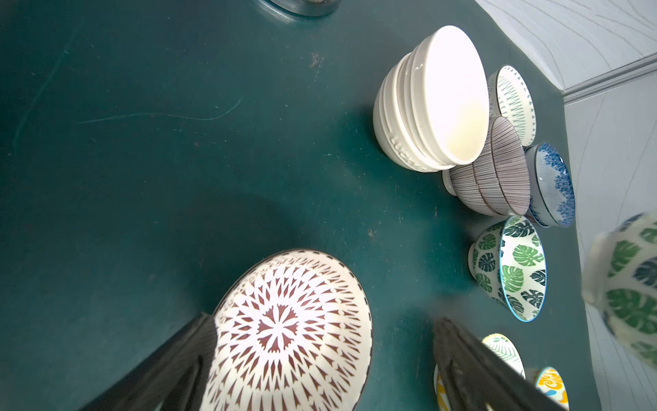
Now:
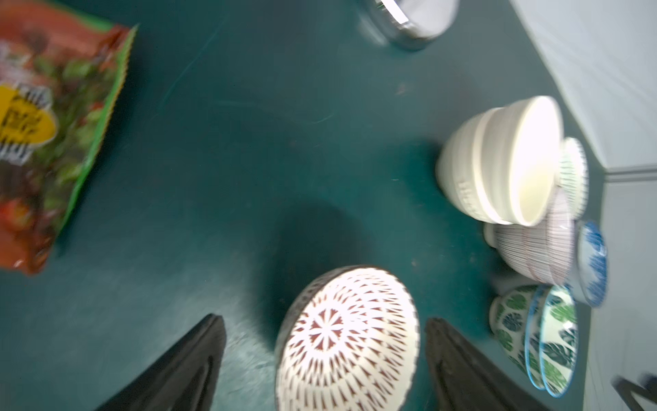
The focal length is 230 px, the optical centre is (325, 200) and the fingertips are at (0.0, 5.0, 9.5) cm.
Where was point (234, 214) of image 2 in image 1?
[141, 235]
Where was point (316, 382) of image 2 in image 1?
[275, 385]
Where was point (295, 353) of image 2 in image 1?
[243, 363]
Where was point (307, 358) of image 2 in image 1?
[260, 363]
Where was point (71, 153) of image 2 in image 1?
out of view
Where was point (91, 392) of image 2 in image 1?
out of view
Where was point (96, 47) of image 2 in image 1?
out of view
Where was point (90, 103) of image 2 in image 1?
out of view
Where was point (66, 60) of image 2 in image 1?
out of view
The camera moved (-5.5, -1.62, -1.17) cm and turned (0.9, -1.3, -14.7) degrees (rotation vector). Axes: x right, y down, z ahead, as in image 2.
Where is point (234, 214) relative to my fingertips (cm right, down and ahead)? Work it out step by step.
In image 1: (141, 235)
Lens distortion: small
With the camera's turn undone = (141, 235) rotated by (-0.9, 1.3, 14.7) degrees = (146, 192)
Disparity in x = 146 - 234 = -88 px
Pixels from centre = 146 - 325 = -179 px
Depth = (focal length * move right - pixels from centre * move ahead) / disparity = (230 * (-5.5) - (-179) * (-1.17)) / (-88) = (-1265 - 209.43) / (-88) = -1474.43 / (-88) = 16.8 cm
Right of the camera = (x - centre x) * depth / focal length = (234 - 325) * 16.8 / 230 = -6.6 cm
Down from the camera = (y - centre y) * depth / focal length = (214 - 200) * 16.8 / 230 = 1.0 cm
Offset = (right, down, depth) - fingertips = (-6.6, 1.0, 16.8) - (0.0, 5.0, 9.5) = (-6.6, -4.0, 7.3) cm
Between the fingers? no
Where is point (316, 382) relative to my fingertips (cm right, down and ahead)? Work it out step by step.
In image 1: (275, 385)
Lens distortion: small
With the camera's turn undone = (275, 385) rotated by (-0.9, 1.3, 14.7) degrees = (234, 371)
Disparity in x = 234 - 316 = -82 px
Pixels from centre = 234 - 325 = -91 px
Depth = (focal length * move right - pixels from centre * move ahead) / disparity = (230 * (-5.5) - (-91) * (-1.17)) / (-82) = (-1265 - 106.47) / (-82) = -1371.47 / (-82) = 16.7 cm
Right of the camera ~ -0.6 cm
Down from the camera ~ 12.4 cm
Offset = (right, down, depth) - fingertips = (-0.6, 12.4, 16.7) - (0.0, 5.0, 9.5) = (-0.6, 7.4, 7.2) cm
Between the fingers? no
